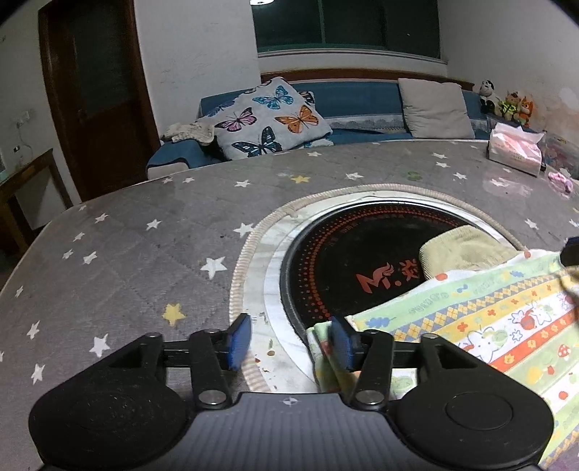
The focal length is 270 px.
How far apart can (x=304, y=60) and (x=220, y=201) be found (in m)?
2.235

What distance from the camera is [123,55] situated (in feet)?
4.163

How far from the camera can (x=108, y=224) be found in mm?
345

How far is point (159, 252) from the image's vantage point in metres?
0.273

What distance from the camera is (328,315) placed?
19.7 centimetres

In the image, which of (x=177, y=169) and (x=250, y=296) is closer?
(x=250, y=296)

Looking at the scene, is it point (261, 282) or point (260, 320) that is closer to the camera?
point (260, 320)

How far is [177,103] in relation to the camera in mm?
1534

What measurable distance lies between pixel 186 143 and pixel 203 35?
945mm

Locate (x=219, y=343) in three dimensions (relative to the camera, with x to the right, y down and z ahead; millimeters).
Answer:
(-28, 35, 98)

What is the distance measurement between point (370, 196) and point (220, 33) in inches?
71.02

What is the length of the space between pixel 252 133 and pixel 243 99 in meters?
0.282

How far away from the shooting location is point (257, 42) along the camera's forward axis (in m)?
1.862

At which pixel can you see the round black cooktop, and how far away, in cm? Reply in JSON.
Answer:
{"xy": [355, 254], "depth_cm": 24.6}

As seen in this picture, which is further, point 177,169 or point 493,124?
point 493,124

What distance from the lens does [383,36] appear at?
76.94 inches

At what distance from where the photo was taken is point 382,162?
0.404m

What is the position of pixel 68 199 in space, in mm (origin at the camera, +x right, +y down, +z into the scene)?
(-1947, -473, 1700)
